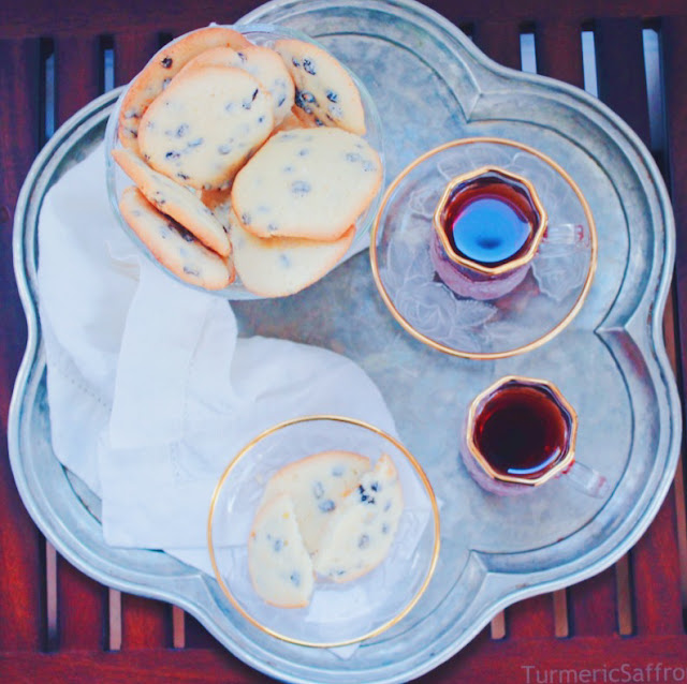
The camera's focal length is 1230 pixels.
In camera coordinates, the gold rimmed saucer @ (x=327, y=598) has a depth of 23.4 inches.
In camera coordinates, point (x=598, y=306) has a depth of 24.3 inches.
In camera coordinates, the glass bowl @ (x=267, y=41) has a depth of 22.6 inches.
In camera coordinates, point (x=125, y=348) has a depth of 23.5 inches.
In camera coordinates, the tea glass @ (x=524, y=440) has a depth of 23.8 inches.
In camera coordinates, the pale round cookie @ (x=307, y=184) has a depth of 21.4 inches.
